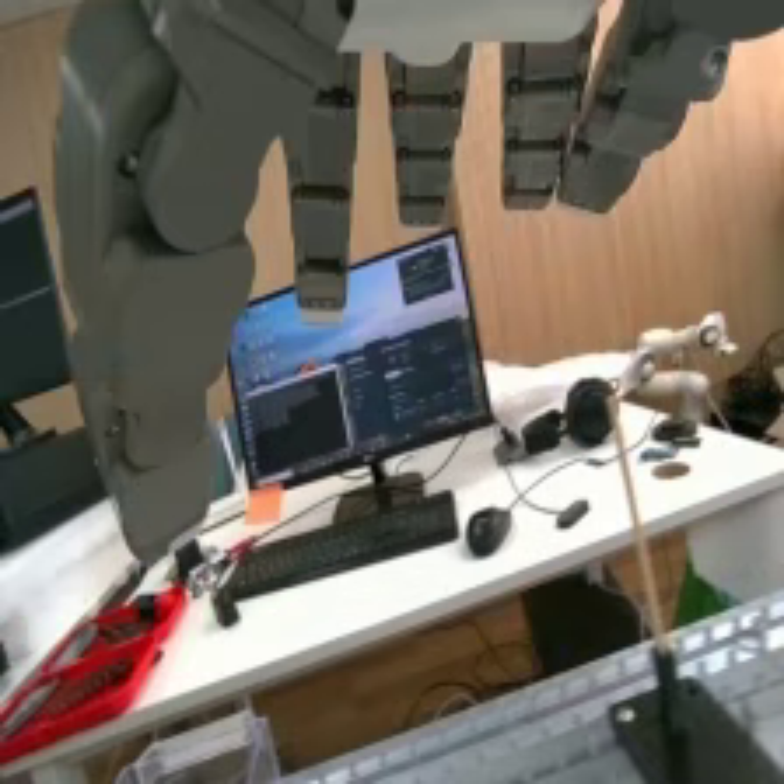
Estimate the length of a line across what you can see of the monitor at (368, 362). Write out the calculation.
Physical size ≈ 53.7 cm
Endpoints: (235, 407), (474, 328)
Apparent size = √((474 - 235)² + (407 - 328)²) = 252 px
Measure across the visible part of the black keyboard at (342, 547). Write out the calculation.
Physical size ≈ 42.2 cm
Endpoints: (230, 581), (452, 515)
Apparent size = √((452 - 230)² + (581 - 515)²) = 232 px
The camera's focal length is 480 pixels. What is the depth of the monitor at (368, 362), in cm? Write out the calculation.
Depth = focal length × physical size / apparent size = 480 × 53.7 / 252 = 102.3 cm
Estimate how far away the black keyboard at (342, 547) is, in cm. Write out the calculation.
Depth = focal length × physical size / apparent size = 480 × 42.2 / 232 = 87.3 cm
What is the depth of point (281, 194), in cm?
266.2
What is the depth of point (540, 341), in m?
2.613
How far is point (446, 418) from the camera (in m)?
1.017
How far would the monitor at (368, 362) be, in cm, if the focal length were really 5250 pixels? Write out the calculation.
Depth = focal length × physical size / apparent size = 5250 × 53.7 / 252 = 1118.8 cm
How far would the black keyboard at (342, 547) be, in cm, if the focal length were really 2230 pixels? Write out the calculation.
Depth = focal length × physical size / apparent size = 2230 × 42.2 / 232 = 405.6 cm
